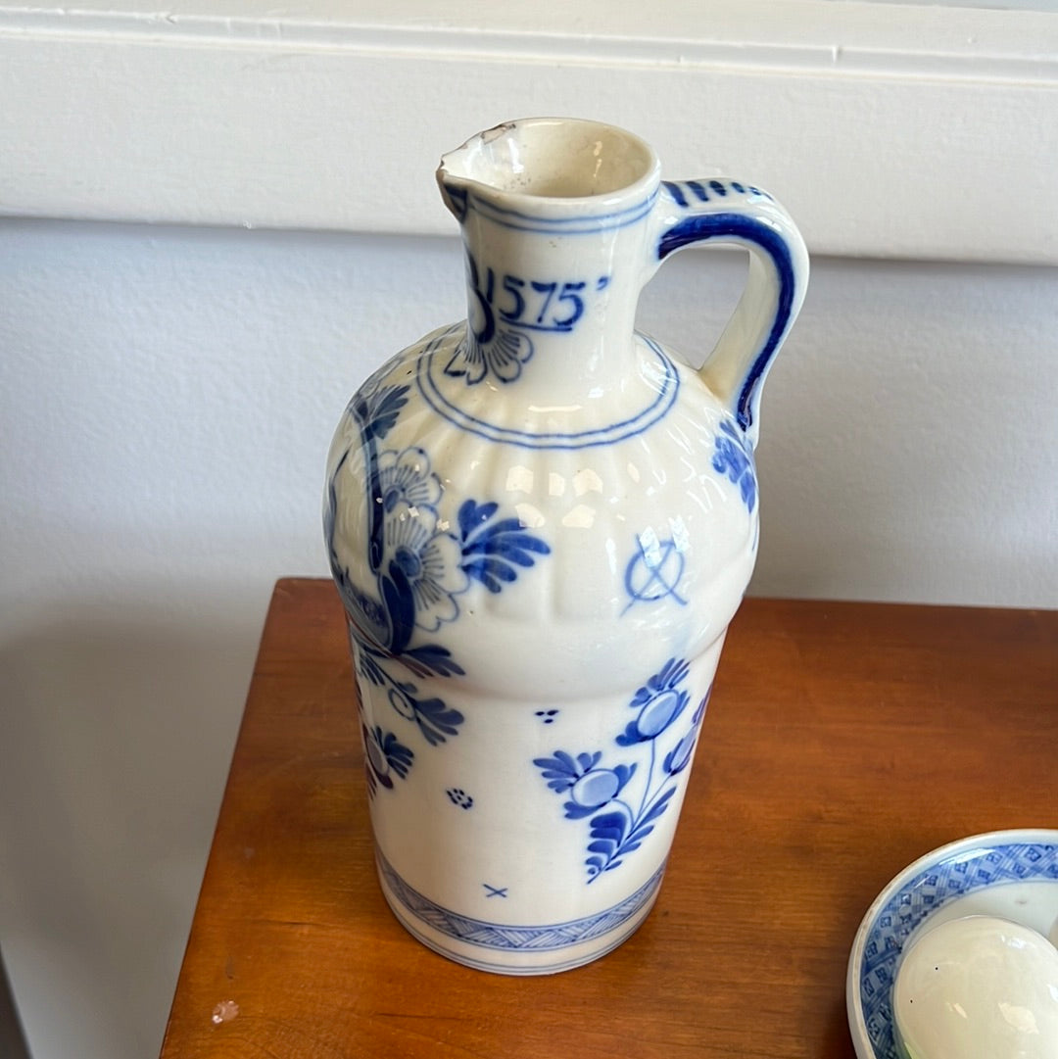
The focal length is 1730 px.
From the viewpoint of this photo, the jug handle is 48.2 cm away.
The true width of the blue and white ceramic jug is 11.4 cm.
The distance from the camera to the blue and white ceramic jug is 44.1 cm.
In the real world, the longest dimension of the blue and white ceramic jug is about 22.6 cm.
